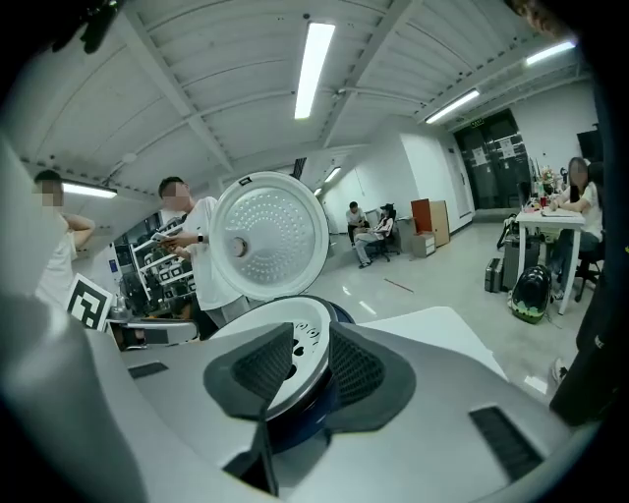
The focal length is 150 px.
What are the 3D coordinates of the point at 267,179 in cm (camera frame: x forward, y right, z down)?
(27.4, -8.8, -13.9)

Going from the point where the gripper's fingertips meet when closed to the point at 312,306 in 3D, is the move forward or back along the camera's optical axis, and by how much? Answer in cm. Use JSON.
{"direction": "forward", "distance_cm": 11.6}

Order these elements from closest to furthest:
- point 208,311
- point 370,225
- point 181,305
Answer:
point 208,311, point 181,305, point 370,225

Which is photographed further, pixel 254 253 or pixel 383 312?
pixel 383 312

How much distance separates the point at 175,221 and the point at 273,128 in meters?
2.485

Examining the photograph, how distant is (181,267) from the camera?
2251mm

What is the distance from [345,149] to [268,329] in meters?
4.127

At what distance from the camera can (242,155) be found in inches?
100.11

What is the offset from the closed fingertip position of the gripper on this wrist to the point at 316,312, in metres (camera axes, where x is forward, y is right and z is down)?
(0.101, 0.014, 0.041)

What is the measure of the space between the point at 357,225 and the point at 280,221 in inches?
129.57

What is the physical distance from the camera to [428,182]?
2.380 metres

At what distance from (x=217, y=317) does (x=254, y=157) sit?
2991mm

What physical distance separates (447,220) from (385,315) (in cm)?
251.8

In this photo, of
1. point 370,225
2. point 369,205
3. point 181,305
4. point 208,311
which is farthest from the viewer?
point 369,205

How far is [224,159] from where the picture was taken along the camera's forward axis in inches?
85.52

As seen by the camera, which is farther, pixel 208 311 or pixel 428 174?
pixel 428 174

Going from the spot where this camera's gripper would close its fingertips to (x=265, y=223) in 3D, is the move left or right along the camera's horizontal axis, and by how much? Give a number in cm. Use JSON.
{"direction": "left", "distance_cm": 8.9}

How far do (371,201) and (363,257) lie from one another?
182.2 centimetres

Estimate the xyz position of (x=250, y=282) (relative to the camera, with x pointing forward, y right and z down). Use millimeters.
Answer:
(314, -138, 76)

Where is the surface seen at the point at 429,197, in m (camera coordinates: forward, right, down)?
(2.420, 2.359, -1.018)

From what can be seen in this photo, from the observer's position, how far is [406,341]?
0.067 metres

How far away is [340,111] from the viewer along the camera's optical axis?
1796mm

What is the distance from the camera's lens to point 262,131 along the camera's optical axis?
2.050m

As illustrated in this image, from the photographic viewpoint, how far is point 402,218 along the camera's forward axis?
2579 millimetres

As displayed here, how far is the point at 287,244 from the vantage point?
0.299 meters

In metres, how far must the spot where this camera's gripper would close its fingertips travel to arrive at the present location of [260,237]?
0.235

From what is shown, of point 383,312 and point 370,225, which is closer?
point 383,312
